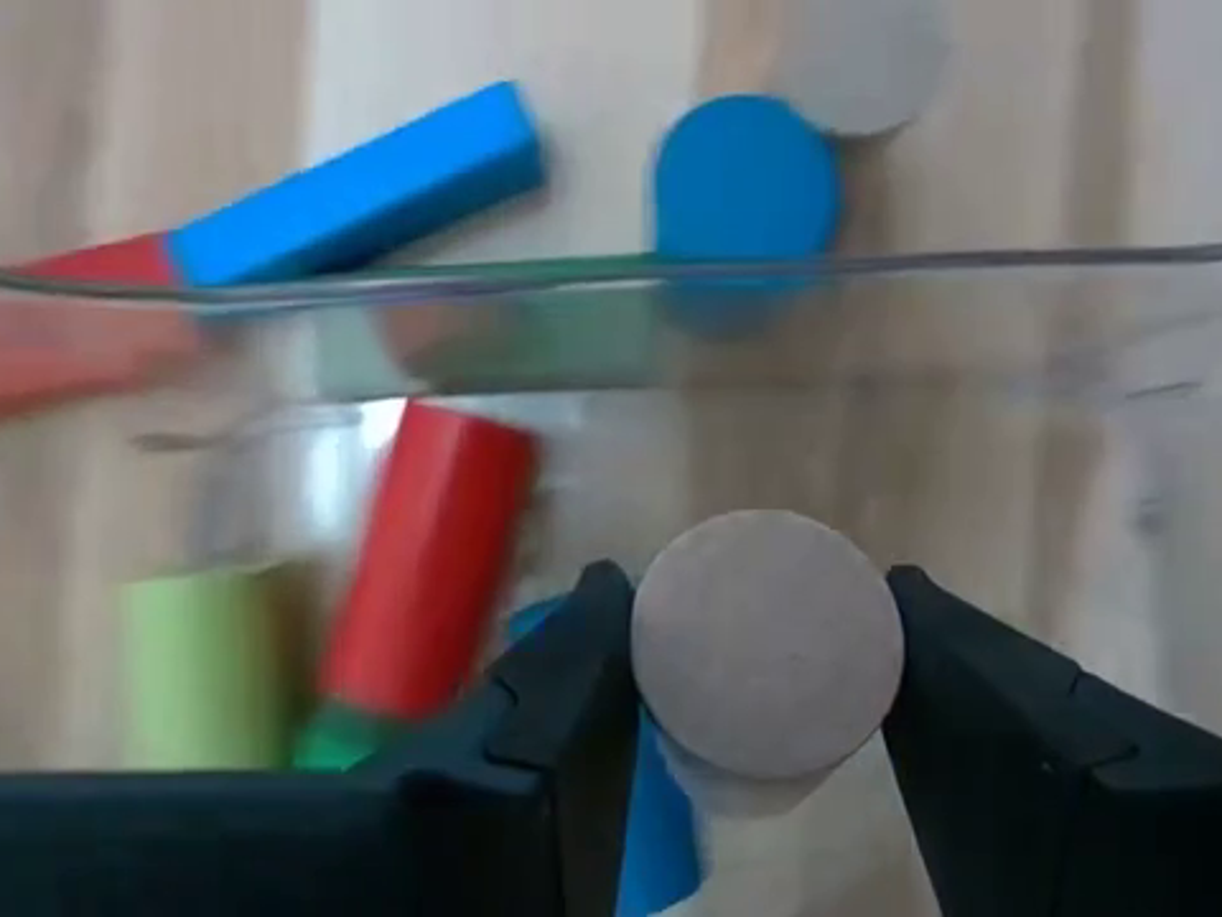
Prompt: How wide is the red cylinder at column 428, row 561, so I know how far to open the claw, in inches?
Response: ~1.1 in

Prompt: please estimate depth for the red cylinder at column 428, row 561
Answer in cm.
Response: ~15.3 cm

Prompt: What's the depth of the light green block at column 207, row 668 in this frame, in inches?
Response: ~6.0 in

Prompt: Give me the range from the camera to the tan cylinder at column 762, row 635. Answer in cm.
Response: ~8.8 cm

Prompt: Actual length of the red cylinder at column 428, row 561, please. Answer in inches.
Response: ~2.3 in

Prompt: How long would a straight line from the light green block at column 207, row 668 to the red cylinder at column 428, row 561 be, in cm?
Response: ~4.6 cm

